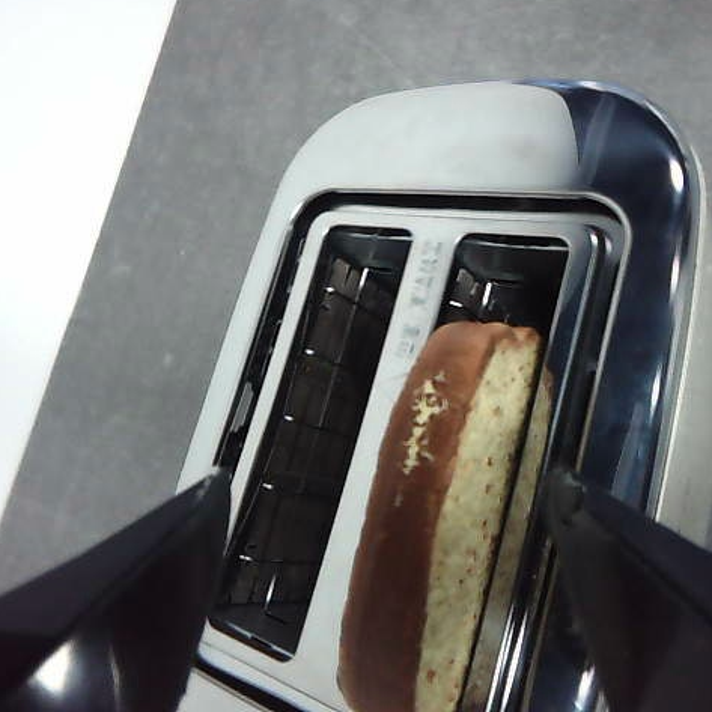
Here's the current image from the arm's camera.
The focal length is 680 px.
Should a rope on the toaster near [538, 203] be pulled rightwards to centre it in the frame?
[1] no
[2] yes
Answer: [1] no
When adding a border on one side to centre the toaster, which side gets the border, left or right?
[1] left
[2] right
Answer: [2] right
